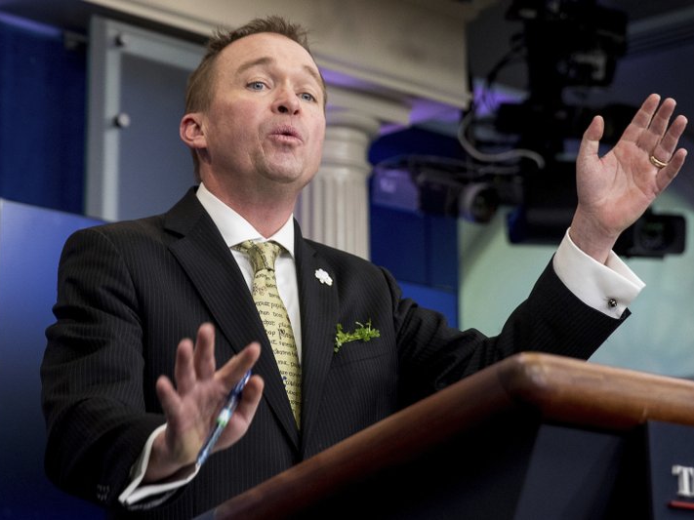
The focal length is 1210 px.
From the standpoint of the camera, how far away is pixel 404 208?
5.94m

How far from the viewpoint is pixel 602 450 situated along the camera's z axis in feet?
2.99

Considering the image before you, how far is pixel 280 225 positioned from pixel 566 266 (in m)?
0.49

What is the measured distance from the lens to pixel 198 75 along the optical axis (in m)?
2.10

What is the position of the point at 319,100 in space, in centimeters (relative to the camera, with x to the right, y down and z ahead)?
(-4, -26, 198)

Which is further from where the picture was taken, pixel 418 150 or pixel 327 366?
pixel 418 150

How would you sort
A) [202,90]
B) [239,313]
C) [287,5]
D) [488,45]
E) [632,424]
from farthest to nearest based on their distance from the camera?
[488,45] → [287,5] → [202,90] → [239,313] → [632,424]

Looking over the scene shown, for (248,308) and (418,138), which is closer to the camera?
(248,308)

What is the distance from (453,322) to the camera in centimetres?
436

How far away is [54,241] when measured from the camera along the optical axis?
282 cm

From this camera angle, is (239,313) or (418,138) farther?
(418,138)

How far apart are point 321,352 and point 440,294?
8.57 feet

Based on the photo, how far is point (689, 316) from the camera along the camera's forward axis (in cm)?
687

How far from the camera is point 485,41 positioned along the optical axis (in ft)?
21.1

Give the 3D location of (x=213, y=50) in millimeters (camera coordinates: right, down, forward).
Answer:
(-232, -365, 2105)

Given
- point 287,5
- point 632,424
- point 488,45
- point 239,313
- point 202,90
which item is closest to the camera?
point 632,424

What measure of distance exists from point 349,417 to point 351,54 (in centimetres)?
297

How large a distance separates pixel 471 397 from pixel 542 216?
14.7 feet

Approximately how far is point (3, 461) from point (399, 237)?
4.07 m

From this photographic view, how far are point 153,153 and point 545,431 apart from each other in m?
3.35

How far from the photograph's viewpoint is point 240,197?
1.88 metres

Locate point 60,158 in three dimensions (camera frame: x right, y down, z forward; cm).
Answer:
(-104, -37, 437)

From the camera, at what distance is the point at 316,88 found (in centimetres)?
198
